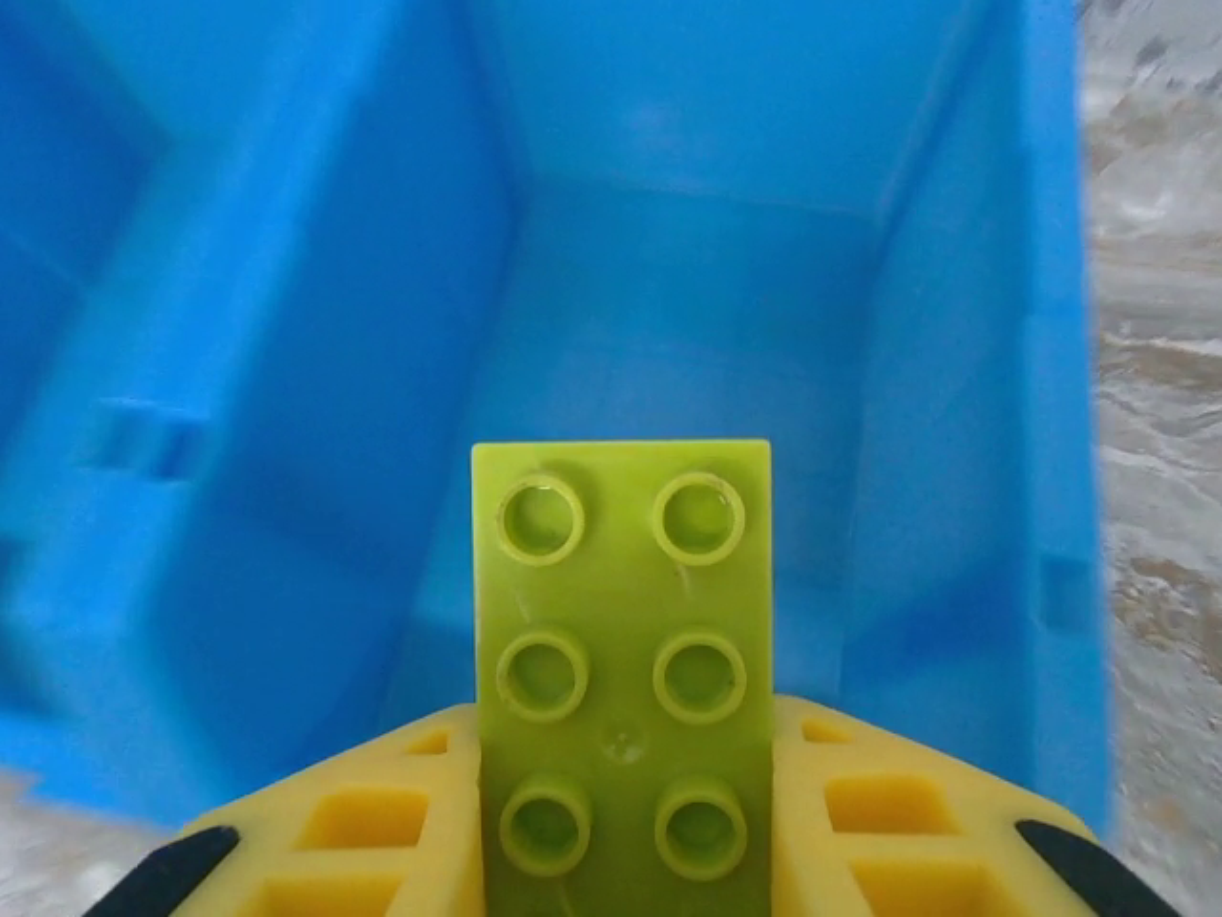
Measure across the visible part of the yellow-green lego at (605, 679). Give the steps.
Actual span: about 2.9 cm
Edges: (477, 681), (769, 678)
Apparent span = sqrt((769 - 477)^2 + (681 - 678)^2) = 292 px
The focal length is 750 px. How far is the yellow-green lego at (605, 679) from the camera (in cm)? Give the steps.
Distance from the camera = focal length * actual span / apparent span = 750 * 2.9 / 292 = 7.4 cm
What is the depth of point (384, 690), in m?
0.209
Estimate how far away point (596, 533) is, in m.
0.074
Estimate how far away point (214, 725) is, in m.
0.136
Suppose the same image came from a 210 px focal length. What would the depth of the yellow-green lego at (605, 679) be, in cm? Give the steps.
Distance from the camera = focal length * actual span / apparent span = 210 * 2.9 / 292 = 2.1 cm
